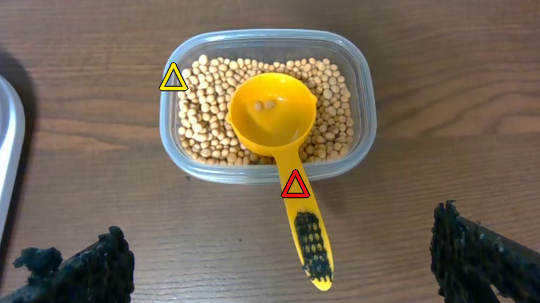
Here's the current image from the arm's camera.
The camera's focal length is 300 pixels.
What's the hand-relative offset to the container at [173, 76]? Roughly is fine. Head 8cm to the left, 2cm up and 16cm forward.
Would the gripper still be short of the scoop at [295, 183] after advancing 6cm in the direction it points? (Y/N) Y
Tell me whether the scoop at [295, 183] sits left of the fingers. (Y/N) N
